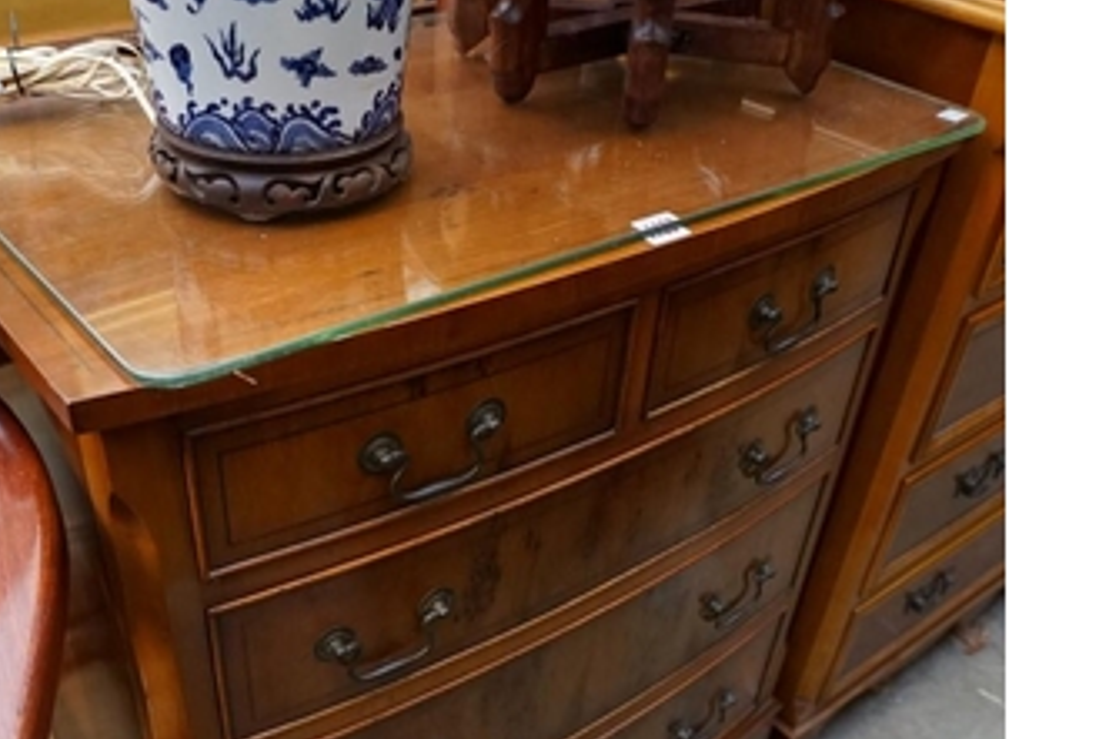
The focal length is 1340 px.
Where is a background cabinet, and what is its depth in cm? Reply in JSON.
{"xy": [933, 339], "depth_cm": 144.8}
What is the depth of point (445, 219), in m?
1.034
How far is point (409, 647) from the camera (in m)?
1.143
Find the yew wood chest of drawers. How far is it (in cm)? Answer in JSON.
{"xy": [429, 506], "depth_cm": 105.7}
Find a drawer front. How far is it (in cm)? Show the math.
Location: (509, 563)
Edges: (228, 690), (850, 402)
Apparent size = sqrt((850 - 228)**2 + (690 - 402)**2) = 685 px
Physical size ~ 58.7 cm
Depth = focal length * physical size / apparent size = 1340 * 58.7 / 685 = 114.8 cm
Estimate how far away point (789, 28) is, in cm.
122.6
